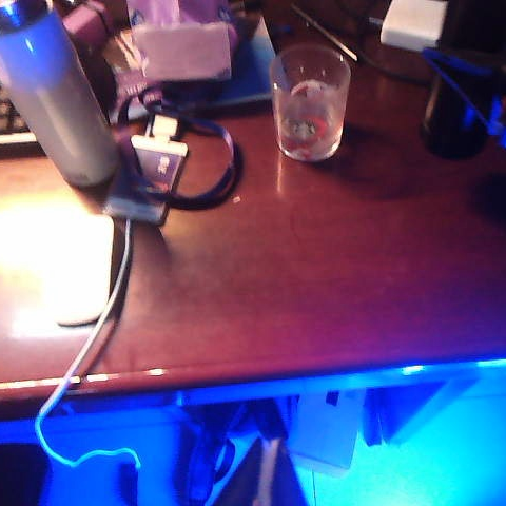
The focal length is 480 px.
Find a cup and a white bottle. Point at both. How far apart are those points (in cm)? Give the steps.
Cup: pixel (309, 101), depth ≈ 45.4 cm
White bottle: pixel (49, 101), depth ≈ 40.3 cm
Offset in the image plane ≈ 21.8 cm
Depth offset = 45.4 - 40.3 = 5.1 cm
Total distance = sqrt(offset in the image plane^2 + depth offset^2) = sqrt(21.8^2 + 5.1^2) = 22.4 cm
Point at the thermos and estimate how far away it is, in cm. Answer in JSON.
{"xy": [452, 110], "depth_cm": 41.2}
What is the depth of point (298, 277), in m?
0.454
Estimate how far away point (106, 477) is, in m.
1.154
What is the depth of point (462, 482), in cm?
118.6
